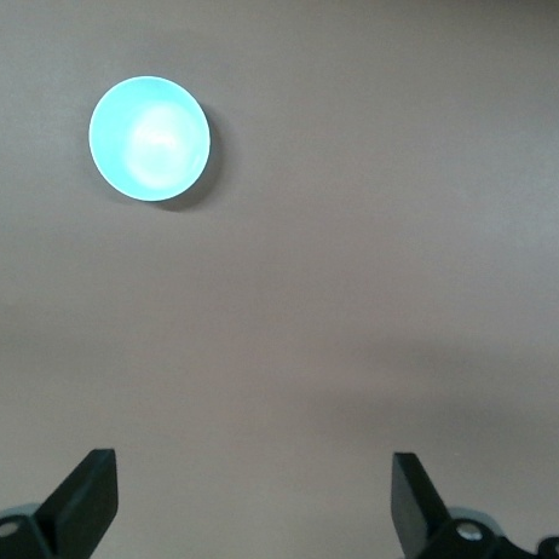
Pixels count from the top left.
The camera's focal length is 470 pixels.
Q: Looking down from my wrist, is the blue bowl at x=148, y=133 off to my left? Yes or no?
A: Yes.
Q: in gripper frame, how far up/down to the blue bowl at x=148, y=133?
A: Up by 189mm.
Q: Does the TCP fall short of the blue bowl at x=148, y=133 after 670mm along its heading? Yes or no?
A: No.
